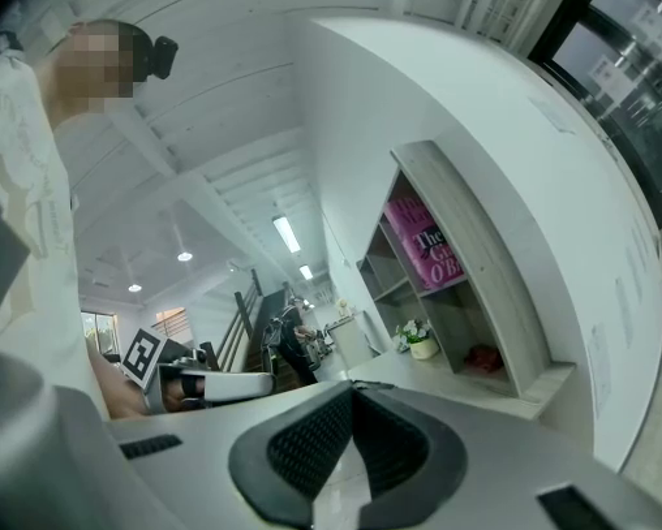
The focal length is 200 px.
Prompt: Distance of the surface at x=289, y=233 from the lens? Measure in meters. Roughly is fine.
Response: 2.83 meters.

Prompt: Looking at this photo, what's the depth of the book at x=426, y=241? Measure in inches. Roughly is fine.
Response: 17 inches.

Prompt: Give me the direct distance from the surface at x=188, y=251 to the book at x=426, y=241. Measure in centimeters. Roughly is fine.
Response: 320 centimeters.

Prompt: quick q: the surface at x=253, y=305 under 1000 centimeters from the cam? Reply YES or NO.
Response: YES.

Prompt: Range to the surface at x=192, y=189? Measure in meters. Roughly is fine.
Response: 1.71 meters.

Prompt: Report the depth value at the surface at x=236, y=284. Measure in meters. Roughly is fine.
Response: 4.44 meters.

